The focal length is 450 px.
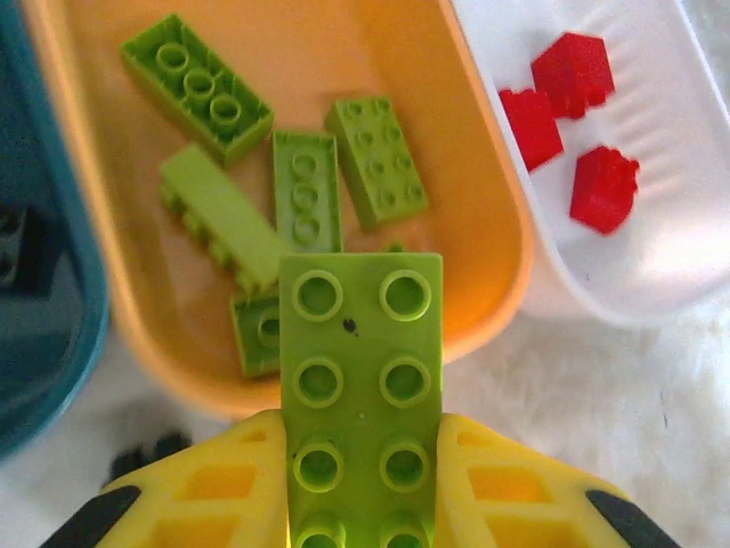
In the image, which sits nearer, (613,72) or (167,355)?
(167,355)

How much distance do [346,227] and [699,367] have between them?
0.263 meters

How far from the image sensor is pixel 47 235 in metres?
0.176

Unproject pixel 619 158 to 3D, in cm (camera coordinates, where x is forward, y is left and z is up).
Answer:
(27.9, -16.4, 7.5)

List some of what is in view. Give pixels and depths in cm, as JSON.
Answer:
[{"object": "orange-yellow tub", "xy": [342, 46], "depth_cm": 25.1}, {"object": "lime green lego", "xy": [361, 377], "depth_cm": 8.6}]

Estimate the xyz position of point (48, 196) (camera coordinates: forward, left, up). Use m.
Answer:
(0.182, 0.127, 0.033)

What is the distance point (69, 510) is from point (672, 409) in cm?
33.5

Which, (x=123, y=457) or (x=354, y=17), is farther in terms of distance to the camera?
(x=354, y=17)

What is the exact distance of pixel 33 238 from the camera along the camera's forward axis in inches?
6.67

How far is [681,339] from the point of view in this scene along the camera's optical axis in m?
0.301

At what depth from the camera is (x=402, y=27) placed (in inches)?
8.86

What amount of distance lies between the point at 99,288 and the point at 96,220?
22 mm

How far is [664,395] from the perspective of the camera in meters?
0.286

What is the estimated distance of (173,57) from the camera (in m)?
0.200

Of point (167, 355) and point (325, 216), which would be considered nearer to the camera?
point (167, 355)

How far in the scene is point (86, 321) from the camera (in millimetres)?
126

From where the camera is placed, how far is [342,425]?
0.284 ft

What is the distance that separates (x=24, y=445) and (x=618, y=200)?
0.310 meters
